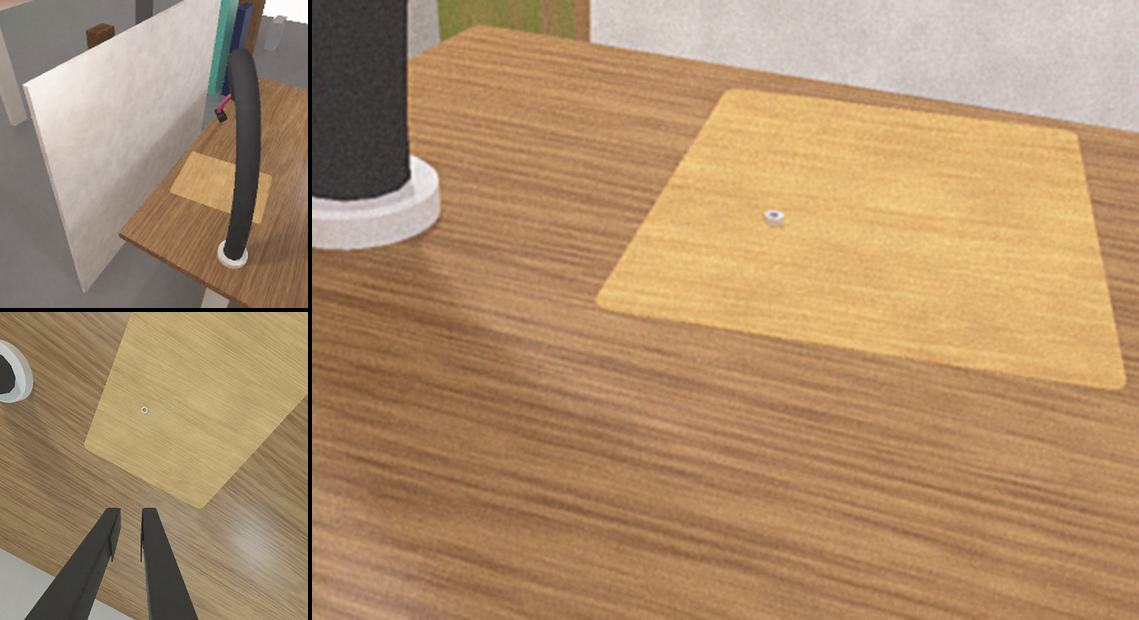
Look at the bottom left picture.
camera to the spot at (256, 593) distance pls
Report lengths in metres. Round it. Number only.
0.49
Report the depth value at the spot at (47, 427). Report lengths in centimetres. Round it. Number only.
36
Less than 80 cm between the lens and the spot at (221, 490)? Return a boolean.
true
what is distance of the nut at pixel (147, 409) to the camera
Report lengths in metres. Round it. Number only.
0.31
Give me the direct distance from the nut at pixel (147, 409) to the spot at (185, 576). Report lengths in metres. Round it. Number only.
0.42
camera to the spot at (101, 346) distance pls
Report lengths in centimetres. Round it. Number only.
28
